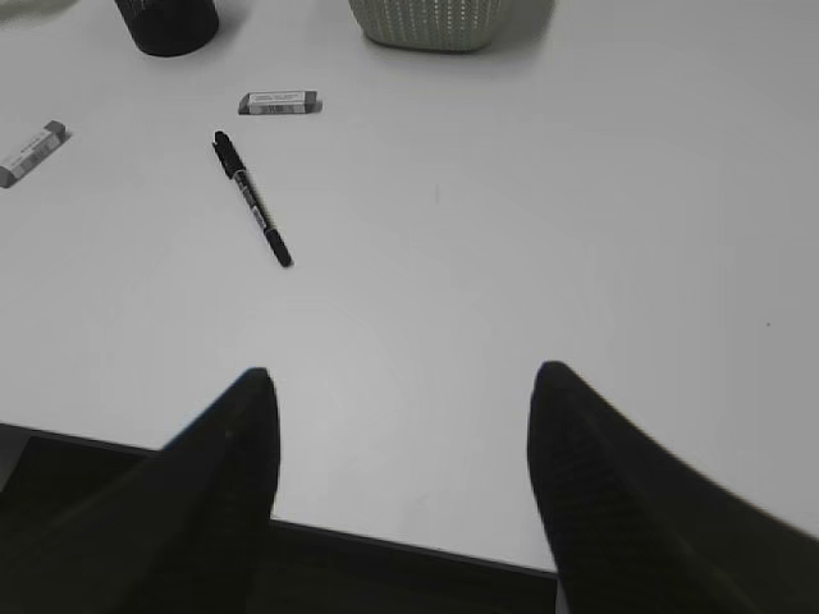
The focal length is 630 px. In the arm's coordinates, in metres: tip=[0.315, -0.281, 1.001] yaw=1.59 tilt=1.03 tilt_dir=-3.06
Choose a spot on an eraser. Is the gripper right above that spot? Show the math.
Eraser: pixel (257, 102)
Going straight down, the gripper lands at: (446, 596)
Offset right in the picture ≈ -0.133 m
Offset up in the picture ≈ 0.357 m
Picture right, in the arm's axes = (cos(yaw), sin(yaw)) = (cos(1.59), sin(1.59)) = (-0.019, 1.000)
Picture up, in the arm's axes = (-sin(yaw), cos(yaw)) = (-1.000, -0.019)
Move = offset right × picture right + offset up × picture up = -0.133 × (-0.019, 1.000) + 0.357 × (-1.000, -0.019) = (-0.354, -0.140) m
New position = tip + move = (0.315, -0.281) + (-0.354, -0.140) = (-0.039, -0.421) m
Length of the move = √((-0.354)² + (-0.140)²) = 0.381 m
Lined up (within 0.02 m)? 0.381 ≥ 0.02, so no
